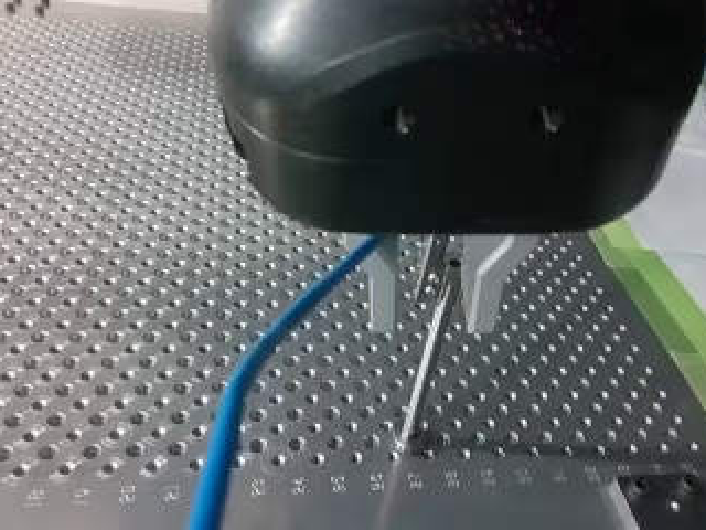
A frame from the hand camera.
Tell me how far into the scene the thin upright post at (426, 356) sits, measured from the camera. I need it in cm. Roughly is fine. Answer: Somewhere near 32 centimeters.
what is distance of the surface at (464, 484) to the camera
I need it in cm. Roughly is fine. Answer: Approximately 34 centimeters.
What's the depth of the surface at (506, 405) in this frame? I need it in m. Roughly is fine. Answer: Depth: 0.39 meters.
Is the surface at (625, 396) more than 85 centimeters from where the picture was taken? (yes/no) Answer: no
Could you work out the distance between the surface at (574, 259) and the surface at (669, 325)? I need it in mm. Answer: Roughly 87 millimeters.
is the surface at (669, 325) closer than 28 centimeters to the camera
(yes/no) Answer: no
